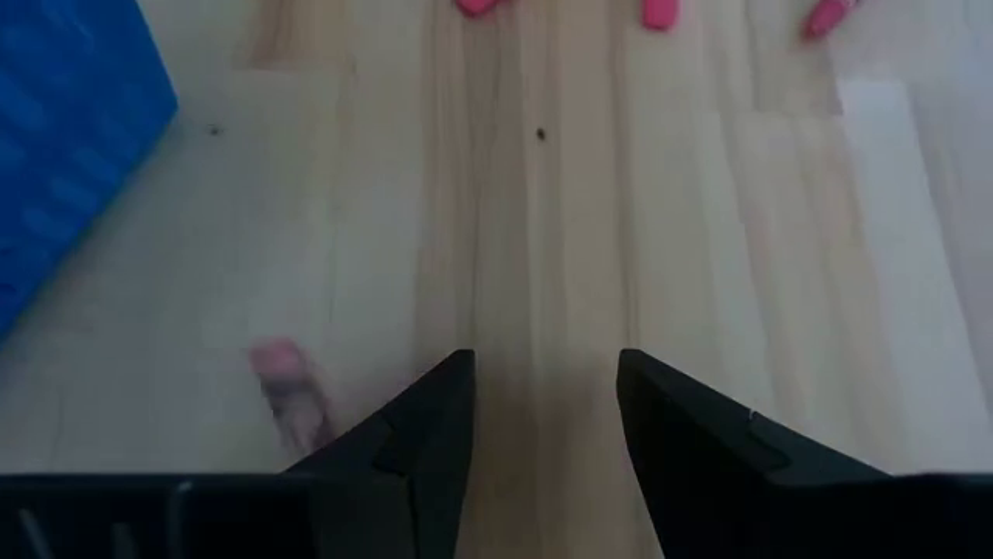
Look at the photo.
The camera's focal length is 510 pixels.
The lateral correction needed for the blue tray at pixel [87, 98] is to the left.
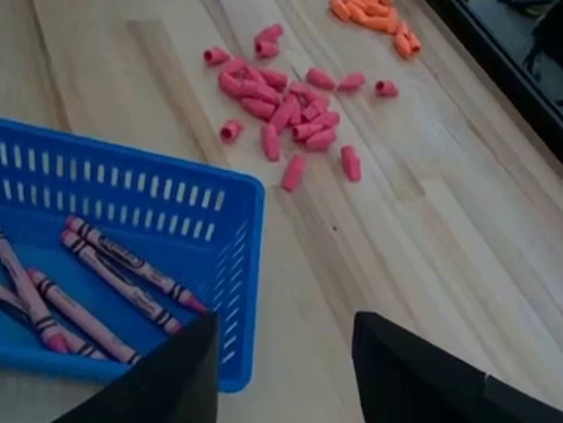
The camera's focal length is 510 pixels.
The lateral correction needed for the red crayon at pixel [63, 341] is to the left.
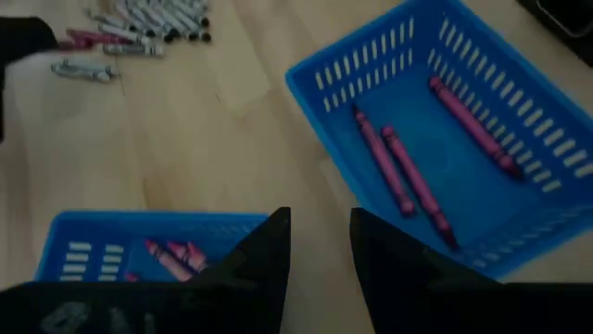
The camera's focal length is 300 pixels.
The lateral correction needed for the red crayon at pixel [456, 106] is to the right.
